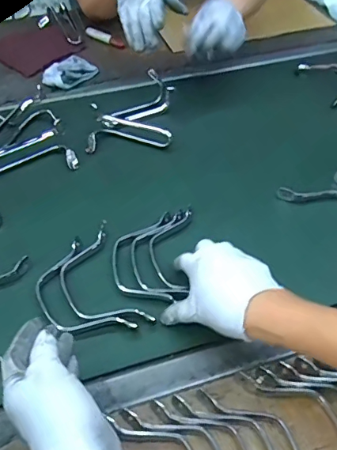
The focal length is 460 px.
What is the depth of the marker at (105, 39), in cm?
93.1
